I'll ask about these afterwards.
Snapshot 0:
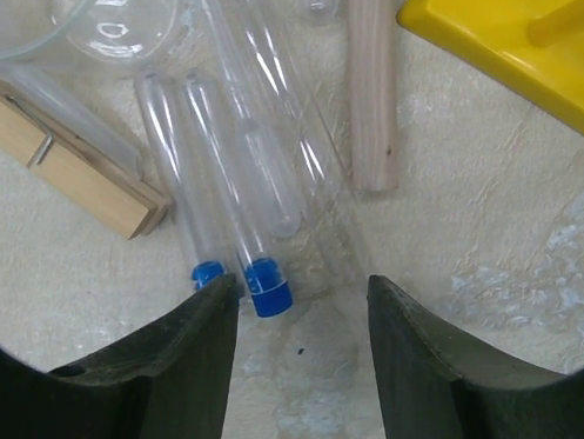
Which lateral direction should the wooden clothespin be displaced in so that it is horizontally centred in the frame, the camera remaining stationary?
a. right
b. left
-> a
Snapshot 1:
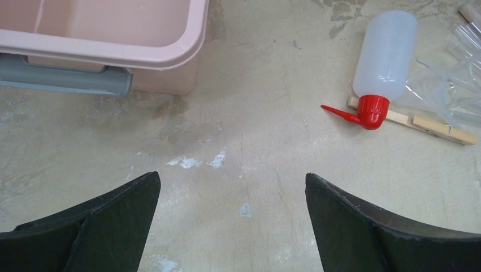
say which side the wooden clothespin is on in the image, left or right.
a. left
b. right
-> b
